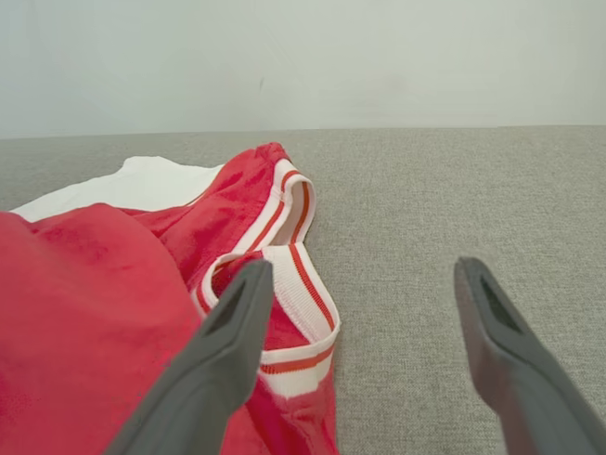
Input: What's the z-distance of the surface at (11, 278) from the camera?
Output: 0.188 meters from the camera.
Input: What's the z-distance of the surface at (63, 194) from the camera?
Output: 0.356 meters from the camera.
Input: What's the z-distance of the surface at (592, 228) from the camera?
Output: 0.258 meters from the camera.
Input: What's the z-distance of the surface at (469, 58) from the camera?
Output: 0.567 meters from the camera.
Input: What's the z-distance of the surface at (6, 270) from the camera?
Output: 0.189 meters from the camera.
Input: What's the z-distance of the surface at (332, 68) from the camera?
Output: 0.604 meters from the camera.
